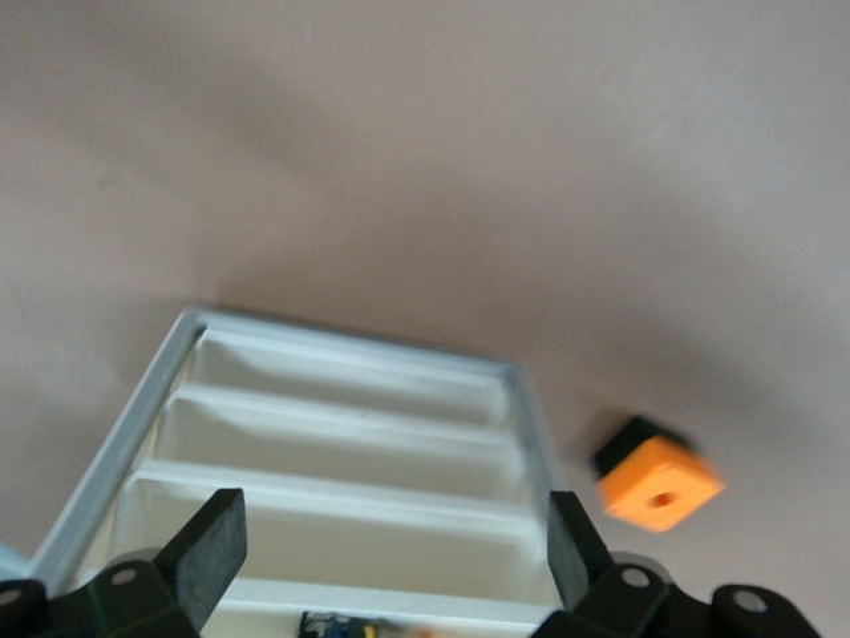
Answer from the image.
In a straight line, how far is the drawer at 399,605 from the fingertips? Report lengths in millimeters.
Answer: 129 mm.
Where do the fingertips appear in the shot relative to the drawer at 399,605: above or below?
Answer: Above.
